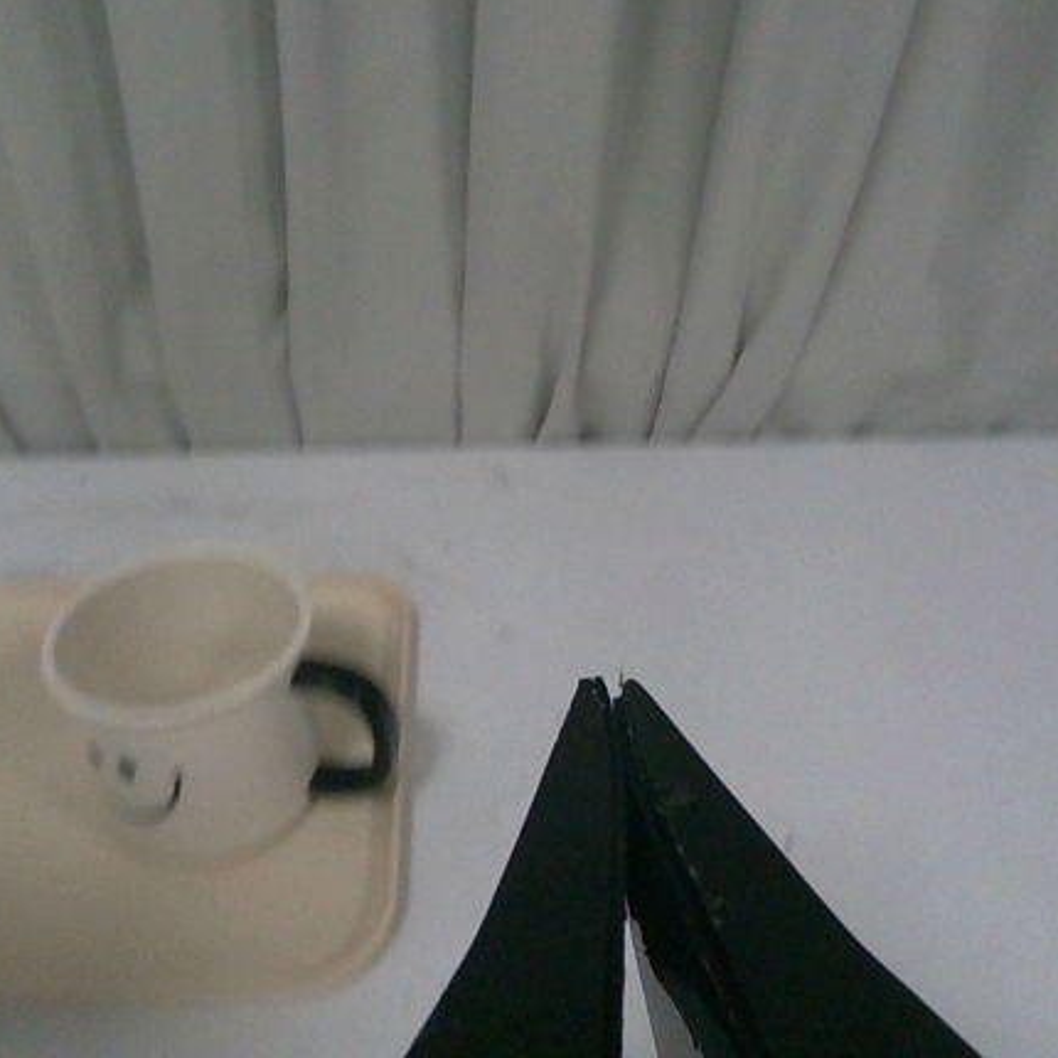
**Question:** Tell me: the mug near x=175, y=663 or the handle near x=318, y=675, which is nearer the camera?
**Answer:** handle

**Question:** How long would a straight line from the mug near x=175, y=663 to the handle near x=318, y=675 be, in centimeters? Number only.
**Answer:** 9.5

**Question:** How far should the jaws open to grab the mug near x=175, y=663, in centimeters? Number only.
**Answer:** 8.5

